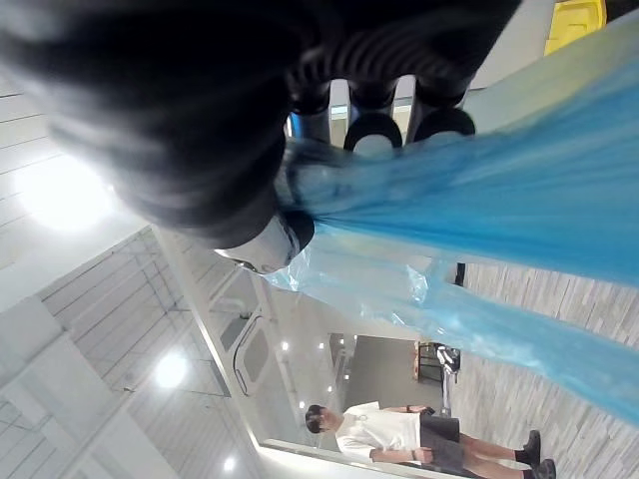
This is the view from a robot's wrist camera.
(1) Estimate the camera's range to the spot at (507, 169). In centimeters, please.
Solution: Approximately 9.9 cm
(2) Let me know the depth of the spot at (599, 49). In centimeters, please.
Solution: Approximately 11.5 cm
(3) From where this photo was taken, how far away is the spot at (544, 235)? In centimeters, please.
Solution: Approximately 9.6 cm
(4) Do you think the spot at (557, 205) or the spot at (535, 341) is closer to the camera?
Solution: The spot at (557, 205)
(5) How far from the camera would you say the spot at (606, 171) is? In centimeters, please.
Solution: Approximately 9.2 cm
